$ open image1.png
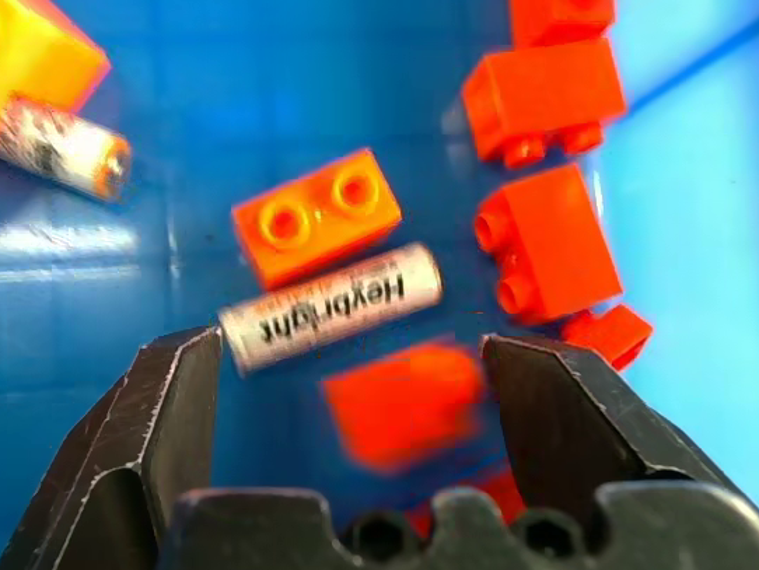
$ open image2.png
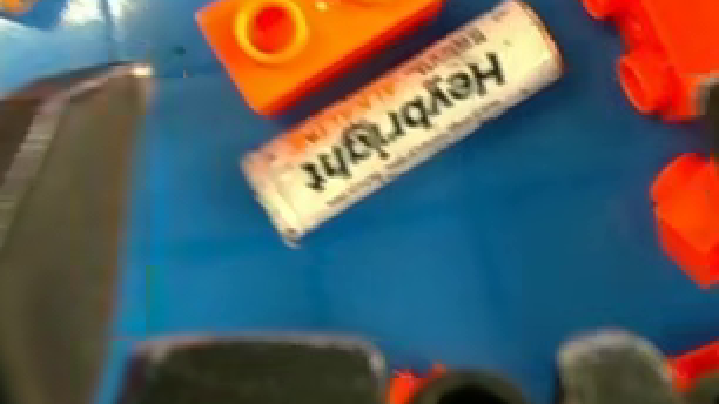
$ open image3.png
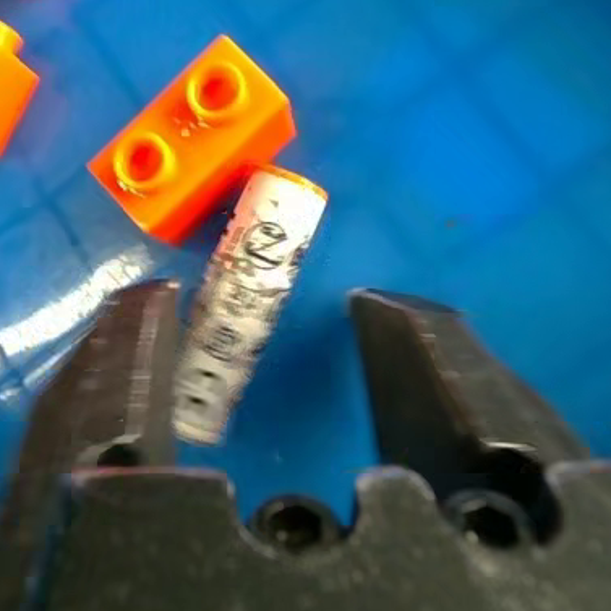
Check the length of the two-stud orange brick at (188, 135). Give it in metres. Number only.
0.031
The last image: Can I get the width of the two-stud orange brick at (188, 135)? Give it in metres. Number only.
0.020
